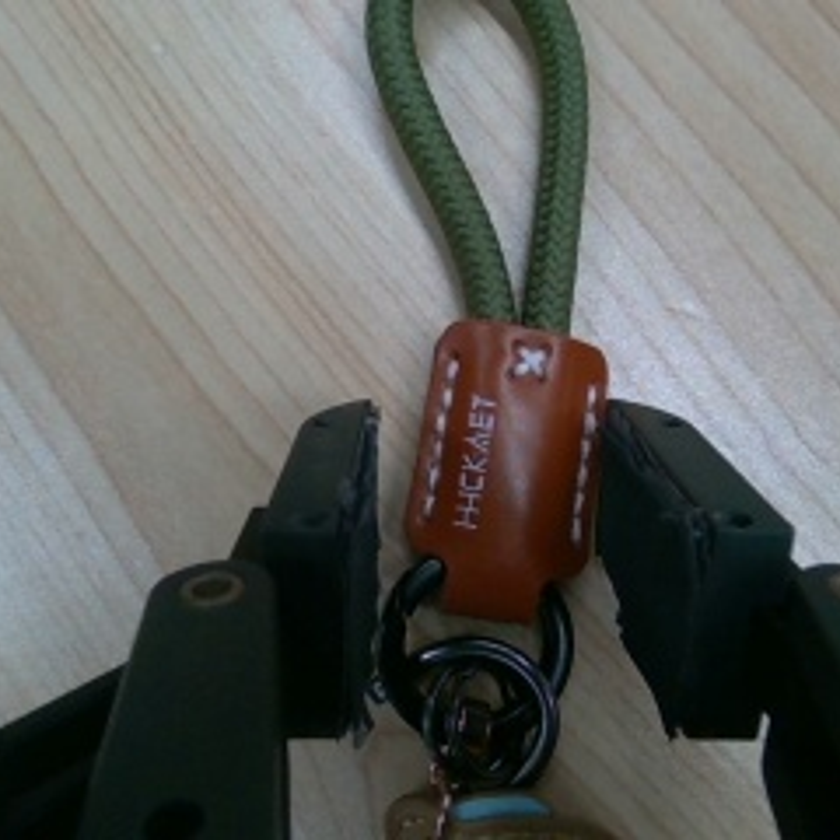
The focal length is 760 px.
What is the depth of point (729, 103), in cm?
11.8
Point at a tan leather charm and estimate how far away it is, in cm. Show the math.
Pixel: (502, 498)
Edge pixels: (486, 618), (527, 330)
Span in the image = √((527 − 486)² + (618 − 330)²) = 291 px
Real span ≈ 3.9 cm
Distance from the camera = focal length × real span ÷ span in the image = 760 × 3.9 ÷ 291 = 10.2 cm
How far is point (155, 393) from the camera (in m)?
0.117
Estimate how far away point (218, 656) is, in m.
0.060
